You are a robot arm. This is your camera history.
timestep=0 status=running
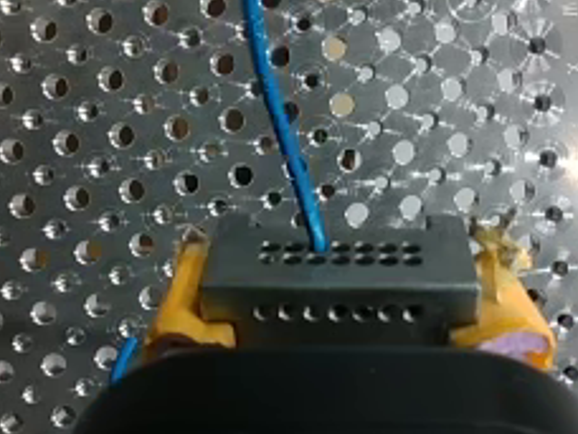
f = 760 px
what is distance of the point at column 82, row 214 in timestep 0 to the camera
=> 29.9cm
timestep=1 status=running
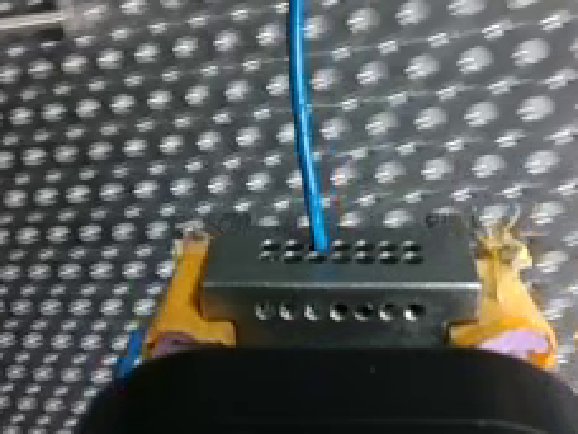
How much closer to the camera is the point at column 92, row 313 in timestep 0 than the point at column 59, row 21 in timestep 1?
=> 6.5cm
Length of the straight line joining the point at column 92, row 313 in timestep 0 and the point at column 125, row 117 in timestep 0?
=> 7.7cm
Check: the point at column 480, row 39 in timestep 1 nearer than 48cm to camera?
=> yes
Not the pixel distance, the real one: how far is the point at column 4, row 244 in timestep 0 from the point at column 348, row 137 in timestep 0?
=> 13.9cm
